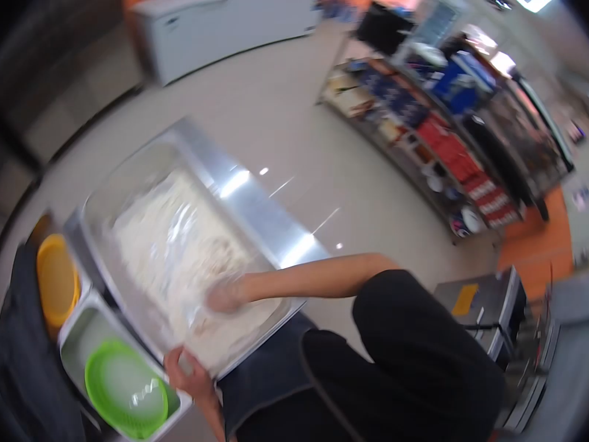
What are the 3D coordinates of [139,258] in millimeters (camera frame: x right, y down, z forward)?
(-411, 95, 494)

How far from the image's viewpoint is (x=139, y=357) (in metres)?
0.311

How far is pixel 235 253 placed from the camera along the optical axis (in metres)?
0.551

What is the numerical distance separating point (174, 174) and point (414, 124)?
5.203 feet

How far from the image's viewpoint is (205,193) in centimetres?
58.0

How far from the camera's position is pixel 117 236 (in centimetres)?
48.5

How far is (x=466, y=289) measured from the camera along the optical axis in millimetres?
1083

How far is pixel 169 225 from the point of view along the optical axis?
55.3cm

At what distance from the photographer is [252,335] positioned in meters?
0.435

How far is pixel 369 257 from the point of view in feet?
1.117

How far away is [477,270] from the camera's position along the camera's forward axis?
163.2cm

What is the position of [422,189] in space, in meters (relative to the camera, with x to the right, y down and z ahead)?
(1.139, -0.293, 1.797)

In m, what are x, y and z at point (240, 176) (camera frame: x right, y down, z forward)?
(-0.158, -0.132, 0.653)

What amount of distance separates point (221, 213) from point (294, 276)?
0.327 metres

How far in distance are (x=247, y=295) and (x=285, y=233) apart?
0.300m
